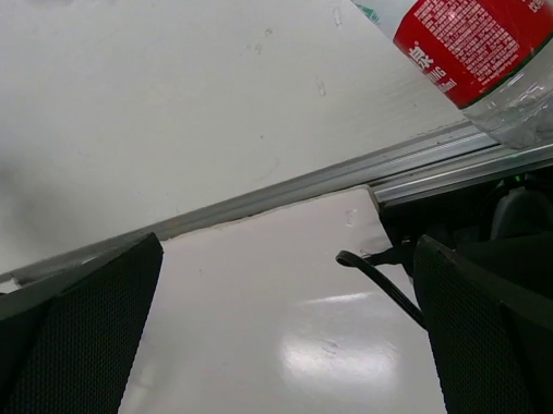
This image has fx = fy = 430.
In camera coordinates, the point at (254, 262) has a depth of 420mm.
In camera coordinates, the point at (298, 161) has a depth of 339mm.
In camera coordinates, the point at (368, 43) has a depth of 265mm.
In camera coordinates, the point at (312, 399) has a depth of 501mm.
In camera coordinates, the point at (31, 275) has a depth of 670mm.
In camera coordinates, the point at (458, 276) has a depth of 103mm.
